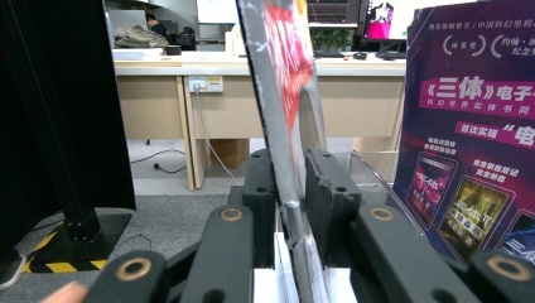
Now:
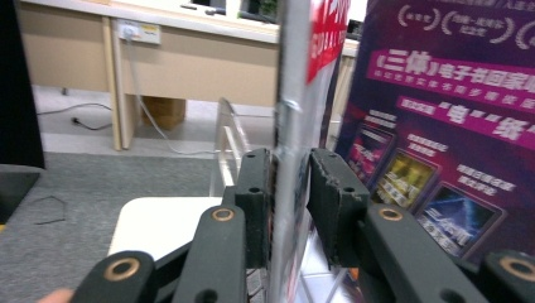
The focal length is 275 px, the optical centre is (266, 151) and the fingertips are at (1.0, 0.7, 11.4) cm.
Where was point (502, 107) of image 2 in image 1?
out of view
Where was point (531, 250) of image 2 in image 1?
out of view
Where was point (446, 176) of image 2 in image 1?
[523, 203]
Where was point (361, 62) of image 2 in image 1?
[411, 93]
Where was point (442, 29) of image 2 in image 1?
[492, 53]
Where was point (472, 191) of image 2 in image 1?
out of view
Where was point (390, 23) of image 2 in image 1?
[435, 53]
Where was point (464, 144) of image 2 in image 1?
out of view
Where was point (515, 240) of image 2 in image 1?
out of view
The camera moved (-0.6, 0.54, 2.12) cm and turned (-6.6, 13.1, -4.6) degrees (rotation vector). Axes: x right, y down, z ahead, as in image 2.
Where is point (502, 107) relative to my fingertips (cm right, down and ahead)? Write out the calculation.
Match in image 1: out of view, so can't triangulate
Estimated depth ~ 16.3 cm
Right of the camera ~ 14.2 cm
Down from the camera ~ -2.6 cm
From the fingertips = (right, down, depth) - fingertips = (14.2, -2.6, 16.3) - (1.0, 0.7, 11.4) = (13.2, -3.3, 4.9) cm
Is that point where the fingertips would close? no
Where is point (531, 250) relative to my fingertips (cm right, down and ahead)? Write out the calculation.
Match in image 1: out of view, so can't triangulate
Estimated depth ~ 14.4 cm
Right of the camera = (x - centre x) * depth / focal length = (531 - 266) * 14.4 / 275 = 13.9 cm
Down from the camera = (y - centre y) * depth / focal length = (250 - 151) * 14.4 / 275 = 5.2 cm
From the fingertips = (right, down, depth) - fingertips = (13.9, 5.2, 14.4) - (1.0, 0.7, 11.4) = (12.9, 4.5, 3.0) cm
Is that point where the fingertips would close? no
